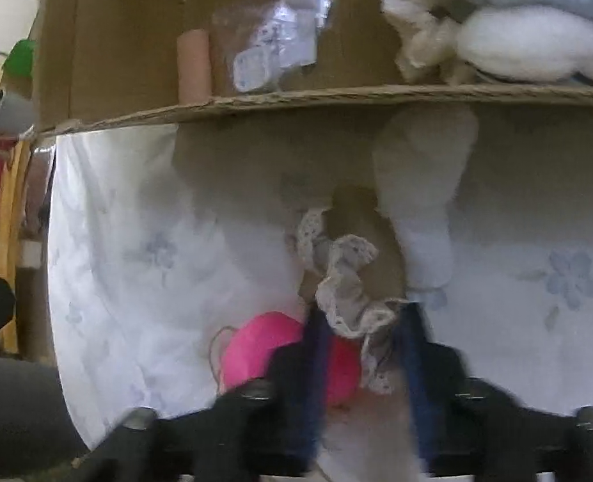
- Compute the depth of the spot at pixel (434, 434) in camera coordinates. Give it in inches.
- Around 2.6 inches
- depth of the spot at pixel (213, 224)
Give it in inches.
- Around 8.0 inches
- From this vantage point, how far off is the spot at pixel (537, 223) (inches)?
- Around 5.1 inches
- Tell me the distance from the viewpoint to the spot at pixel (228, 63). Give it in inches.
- Around 7.8 inches
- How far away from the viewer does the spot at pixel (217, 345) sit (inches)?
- Around 7.6 inches
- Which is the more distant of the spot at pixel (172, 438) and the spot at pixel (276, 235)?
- The spot at pixel (276, 235)
